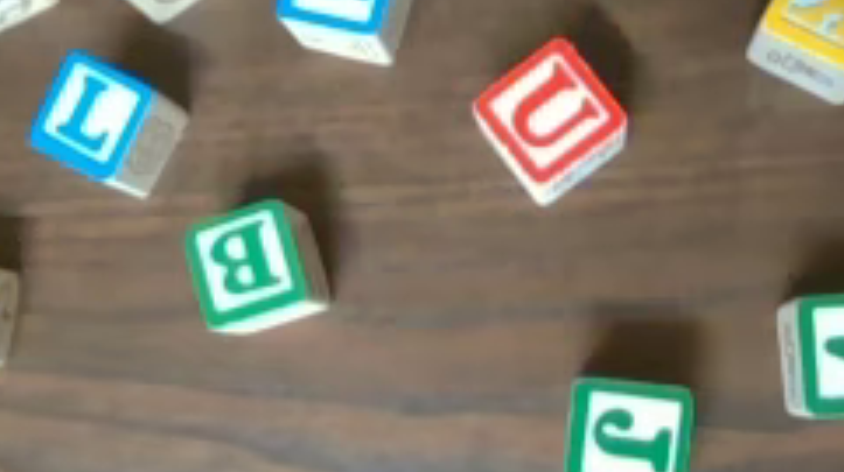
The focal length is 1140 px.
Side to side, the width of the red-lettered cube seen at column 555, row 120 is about 1.2 in.
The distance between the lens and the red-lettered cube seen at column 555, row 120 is 11.7 in.
